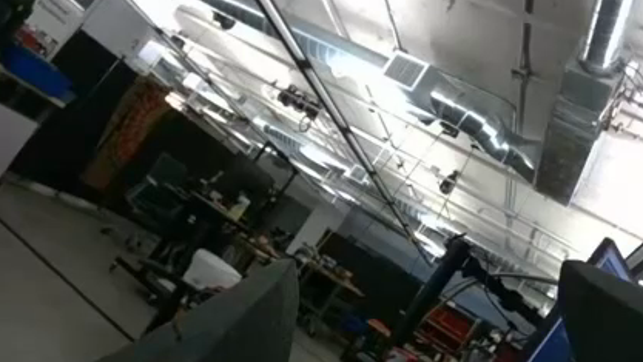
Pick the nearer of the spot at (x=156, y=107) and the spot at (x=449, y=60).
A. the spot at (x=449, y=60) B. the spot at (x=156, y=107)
A
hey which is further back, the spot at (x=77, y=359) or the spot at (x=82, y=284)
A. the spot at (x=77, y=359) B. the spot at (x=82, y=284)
B
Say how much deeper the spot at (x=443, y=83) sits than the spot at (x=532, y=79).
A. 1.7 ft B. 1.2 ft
A
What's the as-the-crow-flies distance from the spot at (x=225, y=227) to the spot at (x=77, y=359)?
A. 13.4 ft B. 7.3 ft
B
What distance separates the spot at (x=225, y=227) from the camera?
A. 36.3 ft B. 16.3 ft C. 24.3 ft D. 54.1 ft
B
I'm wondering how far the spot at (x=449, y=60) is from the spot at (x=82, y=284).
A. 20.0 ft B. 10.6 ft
B
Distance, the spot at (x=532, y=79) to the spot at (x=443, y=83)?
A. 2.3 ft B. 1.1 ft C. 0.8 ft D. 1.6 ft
A
